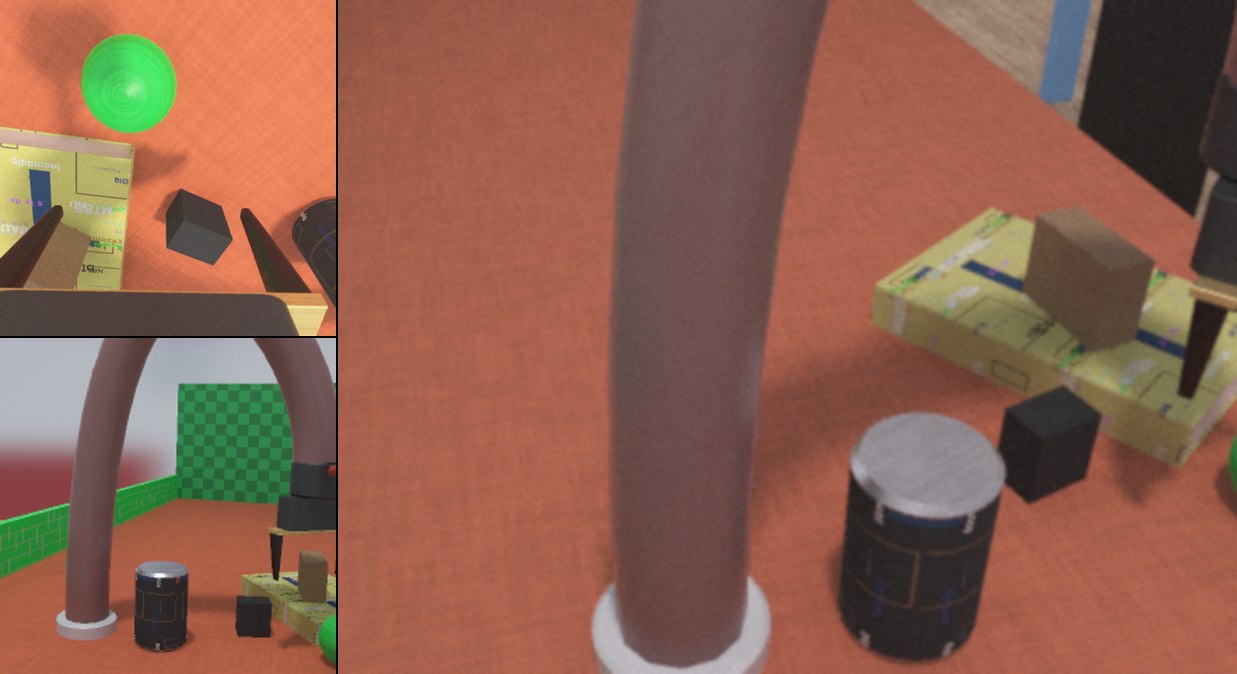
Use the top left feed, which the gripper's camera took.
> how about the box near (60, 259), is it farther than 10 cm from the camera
yes
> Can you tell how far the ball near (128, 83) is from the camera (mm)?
about 162 mm
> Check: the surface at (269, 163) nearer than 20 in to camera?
yes
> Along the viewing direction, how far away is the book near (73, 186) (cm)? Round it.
about 23 cm
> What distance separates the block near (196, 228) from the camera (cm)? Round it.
about 23 cm
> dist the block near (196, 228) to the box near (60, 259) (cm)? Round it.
about 11 cm
